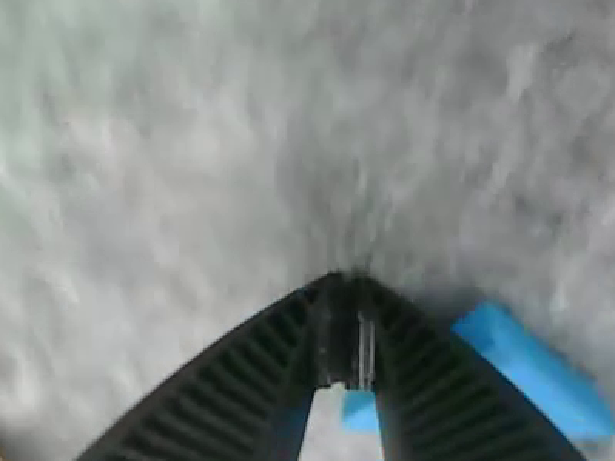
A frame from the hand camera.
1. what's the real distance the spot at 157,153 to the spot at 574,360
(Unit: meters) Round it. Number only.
0.08
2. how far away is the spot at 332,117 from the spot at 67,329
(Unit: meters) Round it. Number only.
0.06
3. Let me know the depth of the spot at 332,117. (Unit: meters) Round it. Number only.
0.11
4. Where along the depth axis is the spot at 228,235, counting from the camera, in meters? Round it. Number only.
0.12
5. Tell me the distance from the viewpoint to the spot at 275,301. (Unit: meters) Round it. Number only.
0.12
